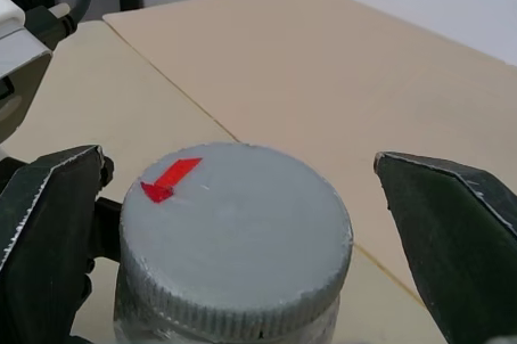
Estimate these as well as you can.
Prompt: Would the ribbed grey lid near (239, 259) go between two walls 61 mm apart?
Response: yep

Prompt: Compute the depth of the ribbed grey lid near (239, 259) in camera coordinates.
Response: 3.1 in

